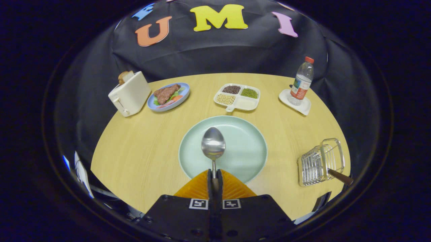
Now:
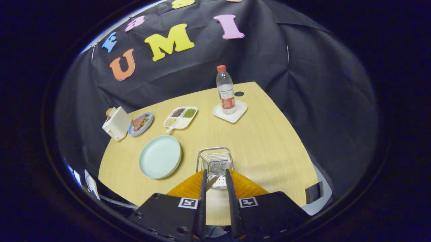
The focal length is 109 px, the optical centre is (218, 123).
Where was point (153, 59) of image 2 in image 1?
[195, 29]
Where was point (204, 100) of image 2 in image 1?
[259, 83]
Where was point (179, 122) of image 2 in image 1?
[240, 101]
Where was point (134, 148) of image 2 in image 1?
[158, 130]
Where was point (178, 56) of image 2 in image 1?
[226, 33]
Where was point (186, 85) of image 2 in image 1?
[227, 64]
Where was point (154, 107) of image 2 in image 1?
[187, 79]
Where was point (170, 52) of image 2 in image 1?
[218, 26]
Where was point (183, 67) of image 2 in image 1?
[230, 44]
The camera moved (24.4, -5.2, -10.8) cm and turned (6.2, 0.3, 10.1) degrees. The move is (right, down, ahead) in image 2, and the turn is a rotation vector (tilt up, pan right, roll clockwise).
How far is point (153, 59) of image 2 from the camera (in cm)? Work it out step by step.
Match in image 1: (195, 29)
Lens distortion: too large to triangulate
Depth ≈ 59.1 cm
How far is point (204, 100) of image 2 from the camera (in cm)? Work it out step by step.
Match in image 1: (259, 83)
Lens distortion: too large to triangulate
Depth ≈ 61.6 cm
